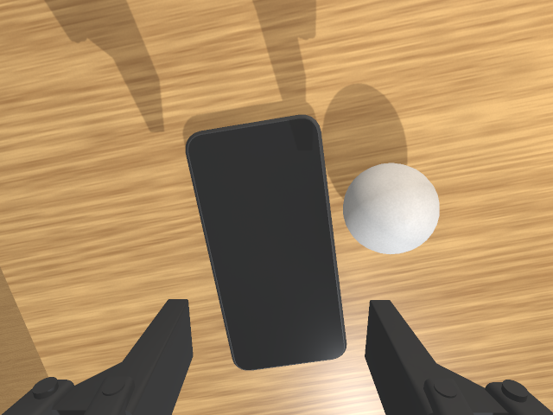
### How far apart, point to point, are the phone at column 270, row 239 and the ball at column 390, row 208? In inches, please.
2.6 inches

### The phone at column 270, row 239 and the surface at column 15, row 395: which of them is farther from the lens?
The surface at column 15, row 395

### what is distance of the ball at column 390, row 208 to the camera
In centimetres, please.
12.8 centimetres

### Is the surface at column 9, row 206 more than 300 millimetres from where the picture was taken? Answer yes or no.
No

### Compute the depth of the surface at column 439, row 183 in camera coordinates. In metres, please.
0.167 metres

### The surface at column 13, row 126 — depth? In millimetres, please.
159 millimetres

